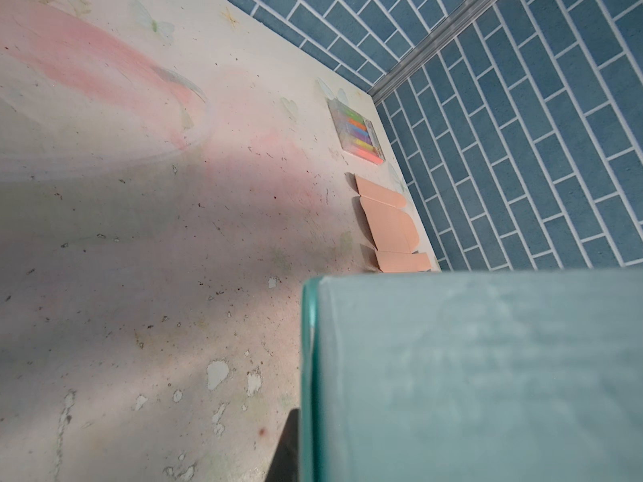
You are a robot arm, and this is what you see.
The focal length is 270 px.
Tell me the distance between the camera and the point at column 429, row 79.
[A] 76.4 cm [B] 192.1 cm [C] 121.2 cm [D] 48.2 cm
A
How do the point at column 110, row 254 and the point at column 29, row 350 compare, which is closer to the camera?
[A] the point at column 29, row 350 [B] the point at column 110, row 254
A
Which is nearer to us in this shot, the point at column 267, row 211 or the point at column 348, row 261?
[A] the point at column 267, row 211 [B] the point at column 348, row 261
A
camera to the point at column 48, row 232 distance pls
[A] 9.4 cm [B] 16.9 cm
B
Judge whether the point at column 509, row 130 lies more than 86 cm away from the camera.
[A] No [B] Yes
A
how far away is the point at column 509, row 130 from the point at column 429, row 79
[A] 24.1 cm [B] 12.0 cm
A
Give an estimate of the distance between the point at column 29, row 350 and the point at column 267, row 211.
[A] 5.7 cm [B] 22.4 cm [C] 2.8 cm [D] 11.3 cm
B
